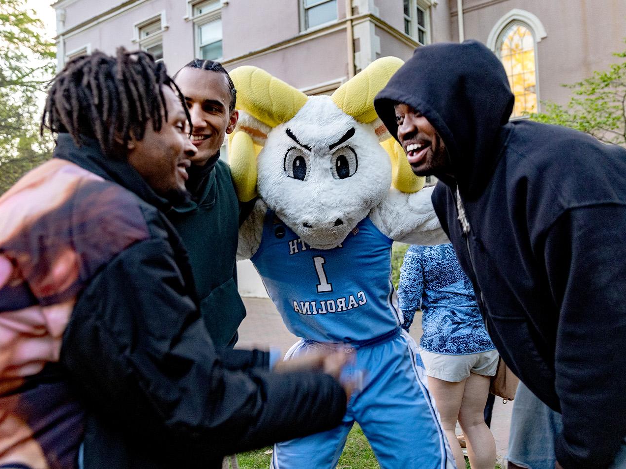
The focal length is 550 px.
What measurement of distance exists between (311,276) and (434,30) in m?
11.7

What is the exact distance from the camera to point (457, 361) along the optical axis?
3.46 metres

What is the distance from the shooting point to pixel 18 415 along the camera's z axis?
115 centimetres

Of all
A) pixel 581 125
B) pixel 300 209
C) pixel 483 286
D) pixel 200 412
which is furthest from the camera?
pixel 581 125

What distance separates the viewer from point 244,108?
2.82 metres

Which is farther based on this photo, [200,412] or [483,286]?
[483,286]

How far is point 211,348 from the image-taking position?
1237mm

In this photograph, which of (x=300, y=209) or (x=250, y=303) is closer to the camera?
(x=300, y=209)

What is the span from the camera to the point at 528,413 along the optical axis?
2036mm

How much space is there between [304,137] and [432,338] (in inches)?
65.9

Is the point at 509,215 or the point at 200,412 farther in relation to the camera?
the point at 509,215

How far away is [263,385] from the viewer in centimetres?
132

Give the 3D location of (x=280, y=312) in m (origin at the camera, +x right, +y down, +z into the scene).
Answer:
(-0.17, 0.42, 2.97)

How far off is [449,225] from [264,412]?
1.20m

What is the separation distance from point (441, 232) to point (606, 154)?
139cm

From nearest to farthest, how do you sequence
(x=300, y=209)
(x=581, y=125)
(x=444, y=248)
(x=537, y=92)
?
(x=300, y=209) → (x=444, y=248) → (x=581, y=125) → (x=537, y=92)

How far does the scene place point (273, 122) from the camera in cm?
281

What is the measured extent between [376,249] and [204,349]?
1652 mm

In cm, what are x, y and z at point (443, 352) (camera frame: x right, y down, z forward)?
(83, 75, 349)

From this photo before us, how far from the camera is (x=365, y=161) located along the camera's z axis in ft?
8.91

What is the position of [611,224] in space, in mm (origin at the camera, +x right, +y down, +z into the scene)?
(776, -27, 1418)

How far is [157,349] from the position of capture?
114 centimetres

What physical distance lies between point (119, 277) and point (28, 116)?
18.1 meters
